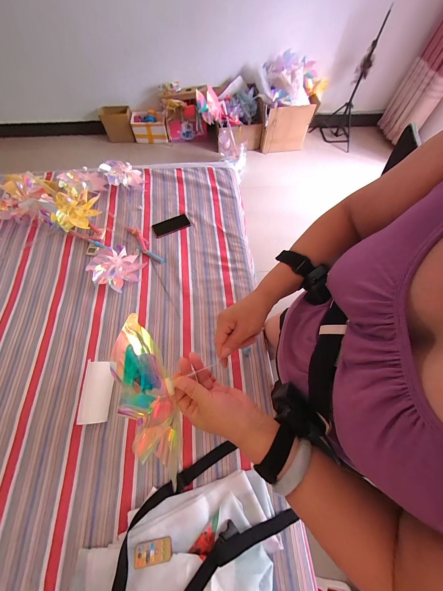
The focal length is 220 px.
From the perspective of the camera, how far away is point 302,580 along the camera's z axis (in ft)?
1.79

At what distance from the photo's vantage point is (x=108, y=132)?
72.71 inches

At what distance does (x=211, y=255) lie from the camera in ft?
3.13

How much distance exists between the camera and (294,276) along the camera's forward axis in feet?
1.15

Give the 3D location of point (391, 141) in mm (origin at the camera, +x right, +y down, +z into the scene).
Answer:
(1370, -1242, 1809)

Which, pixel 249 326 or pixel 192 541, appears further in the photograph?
pixel 192 541

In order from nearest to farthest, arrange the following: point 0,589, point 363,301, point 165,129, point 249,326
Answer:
1. point 363,301
2. point 249,326
3. point 0,589
4. point 165,129

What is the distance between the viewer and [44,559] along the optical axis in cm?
55.8

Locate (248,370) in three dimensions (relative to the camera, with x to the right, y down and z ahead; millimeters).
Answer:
(92, 249, 748)

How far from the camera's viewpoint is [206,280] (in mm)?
891

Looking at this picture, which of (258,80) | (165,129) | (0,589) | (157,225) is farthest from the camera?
(165,129)

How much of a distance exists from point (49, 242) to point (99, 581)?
106.7cm

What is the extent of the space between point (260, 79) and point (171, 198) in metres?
1.31

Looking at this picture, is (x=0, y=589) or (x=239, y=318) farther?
(x=0, y=589)

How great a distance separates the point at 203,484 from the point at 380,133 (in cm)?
260.5

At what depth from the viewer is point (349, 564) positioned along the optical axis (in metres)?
0.21

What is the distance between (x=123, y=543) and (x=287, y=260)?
768mm

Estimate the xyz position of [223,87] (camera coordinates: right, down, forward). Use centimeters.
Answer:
(1.2, -143.1, 153.9)

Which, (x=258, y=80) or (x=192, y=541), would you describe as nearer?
(x=192, y=541)

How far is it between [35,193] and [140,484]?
1097mm

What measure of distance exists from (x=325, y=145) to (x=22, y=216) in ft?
6.98

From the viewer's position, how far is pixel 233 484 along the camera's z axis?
1.998 feet

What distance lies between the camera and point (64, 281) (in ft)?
2.97
